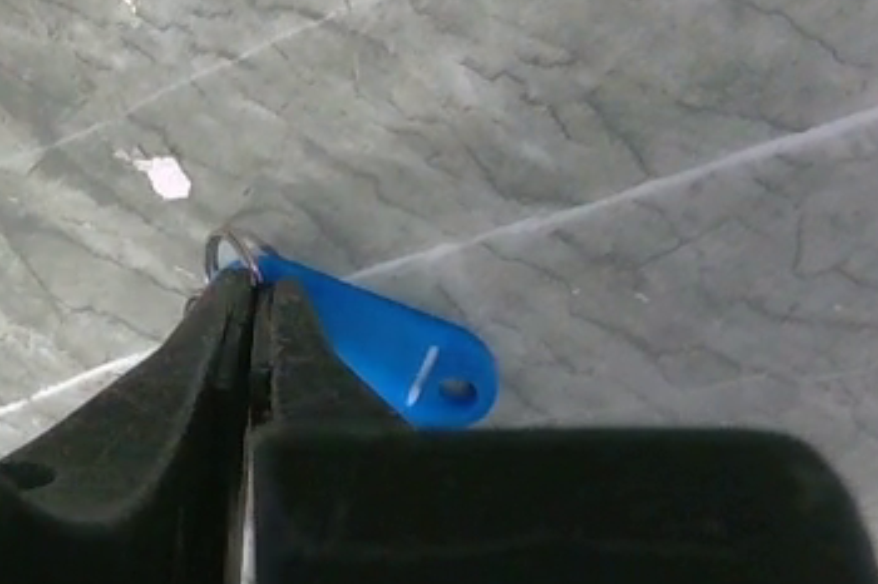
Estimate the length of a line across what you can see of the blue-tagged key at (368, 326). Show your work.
True span ≈ 4.7 cm
Edge pixels: (242, 236), (487, 411)
Apparent span = √((487 - 242)² + (411 - 236)²) = 301 px
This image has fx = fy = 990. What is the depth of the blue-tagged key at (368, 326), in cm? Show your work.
Distance = focal length × true span / apparent span = 990 × 4.7 / 301 = 15.5 cm
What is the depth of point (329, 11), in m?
0.137
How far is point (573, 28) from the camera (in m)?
0.130
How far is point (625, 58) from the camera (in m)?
0.130
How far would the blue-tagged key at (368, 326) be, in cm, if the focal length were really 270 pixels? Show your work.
Distance = focal length × true span / apparent span = 270 × 4.7 / 301 = 4.2 cm
